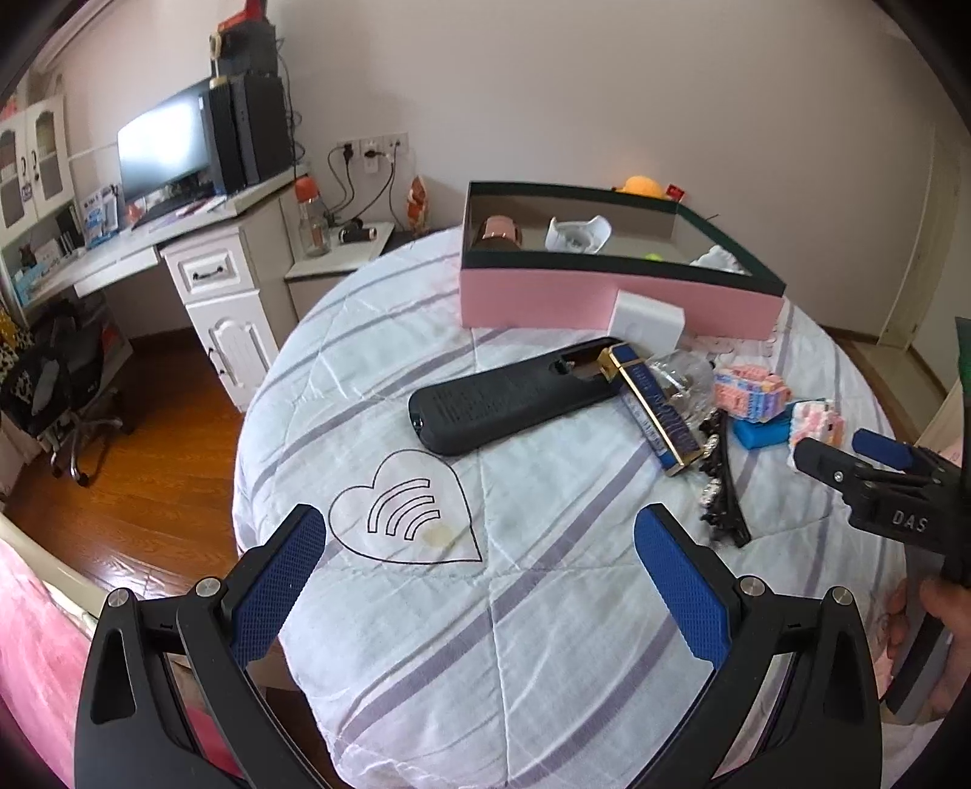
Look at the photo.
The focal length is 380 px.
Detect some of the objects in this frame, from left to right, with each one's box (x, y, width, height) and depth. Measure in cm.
blue plastic object: [231, 507, 95, 161], 6.4 cm
clear bottle: [294, 176, 36, 81], 99.1 cm
black remote control: [408, 337, 210, 119], 18.7 cm
pink rectangular box: [460, 182, 325, 157], 40.1 cm
white plastic object: [545, 215, 67, 39], 28.9 cm
white plastic object: [608, 291, 77, 66], 22.6 cm
blue plastic object: [634, 508, 97, 162], 6.2 cm
clear bottle: [647, 350, 67, 78], 20.6 cm
black hair clip: [699, 410, 53, 138], 14.6 cm
blue plastic object: [732, 404, 62, 46], 17.9 cm

